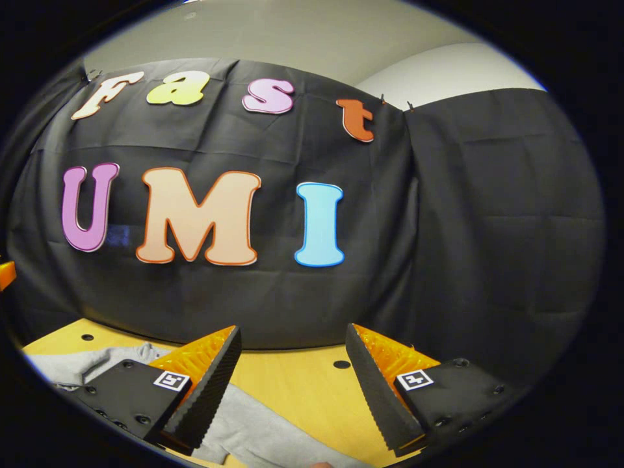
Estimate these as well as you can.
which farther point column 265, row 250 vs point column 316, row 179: Point column 316, row 179
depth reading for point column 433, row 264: 80.2 centimetres
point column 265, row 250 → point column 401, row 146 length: 100.1 centimetres
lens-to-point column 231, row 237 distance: 61.2 centimetres
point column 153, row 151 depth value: 50.0 centimetres
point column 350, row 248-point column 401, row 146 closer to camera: Point column 350, row 248
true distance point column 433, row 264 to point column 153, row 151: 120.3 centimetres
